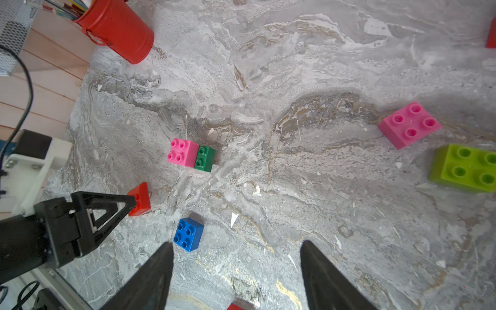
When swapping the dark green brick seen at (205, 155) and the pink brick seen at (410, 123), which object travels toward the right of the frame: the dark green brick seen at (205, 155) or the pink brick seen at (410, 123)?
A. the dark green brick B. the pink brick
=> A.
Seen from in front of a backlit sign showing this photo, does the pink brick seen at (410, 123) appear to the right or left of the dark green brick seen at (205, 155)?
A. left B. right
=> B.
